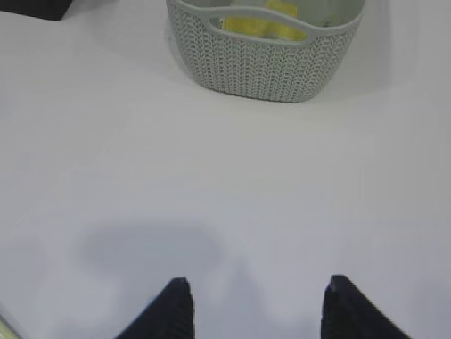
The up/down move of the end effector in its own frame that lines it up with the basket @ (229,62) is 27 millimeters up.
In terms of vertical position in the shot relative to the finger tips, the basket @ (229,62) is further up.
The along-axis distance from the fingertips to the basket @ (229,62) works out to 259 millimeters.
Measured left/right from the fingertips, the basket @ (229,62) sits 16 millimeters to the left.
